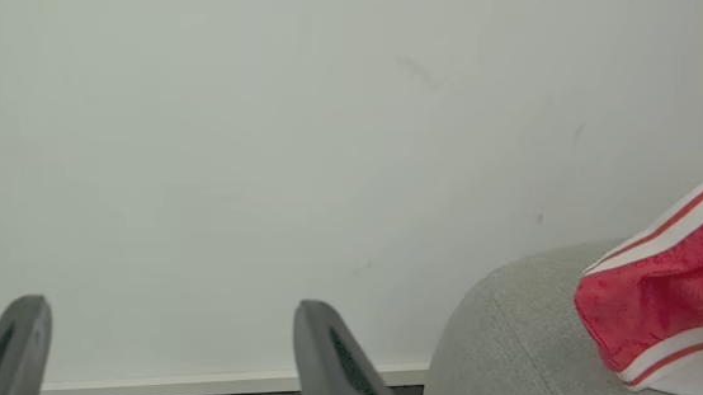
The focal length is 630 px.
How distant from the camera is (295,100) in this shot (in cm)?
66.1

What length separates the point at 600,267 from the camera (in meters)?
0.345

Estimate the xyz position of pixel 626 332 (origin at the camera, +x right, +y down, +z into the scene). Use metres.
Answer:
(0.127, 0.065, 0.332)

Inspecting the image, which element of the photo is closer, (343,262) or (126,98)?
(126,98)

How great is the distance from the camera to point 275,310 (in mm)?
747

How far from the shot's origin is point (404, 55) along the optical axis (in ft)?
2.161

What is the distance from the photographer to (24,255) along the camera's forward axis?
686mm

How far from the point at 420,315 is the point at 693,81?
1.136 feet

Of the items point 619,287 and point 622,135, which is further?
point 622,135

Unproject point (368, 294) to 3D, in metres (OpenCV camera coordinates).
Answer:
(0.019, 0.113, 0.753)

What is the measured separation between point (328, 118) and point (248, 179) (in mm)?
105

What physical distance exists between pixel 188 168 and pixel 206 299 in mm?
167

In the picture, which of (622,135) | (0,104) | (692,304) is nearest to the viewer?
(692,304)

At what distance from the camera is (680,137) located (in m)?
0.721

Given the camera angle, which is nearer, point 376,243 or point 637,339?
point 637,339

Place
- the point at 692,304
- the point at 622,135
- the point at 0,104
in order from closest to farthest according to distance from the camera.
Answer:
1. the point at 692,304
2. the point at 0,104
3. the point at 622,135

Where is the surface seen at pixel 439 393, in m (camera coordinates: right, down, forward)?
(0.065, 0.147, 0.488)

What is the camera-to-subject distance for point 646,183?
737 mm

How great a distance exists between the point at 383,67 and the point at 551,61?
155mm

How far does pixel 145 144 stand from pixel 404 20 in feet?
0.933

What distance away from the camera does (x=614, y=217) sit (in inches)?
29.42

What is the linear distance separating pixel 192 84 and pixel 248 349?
0.334 m

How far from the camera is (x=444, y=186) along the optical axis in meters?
0.713
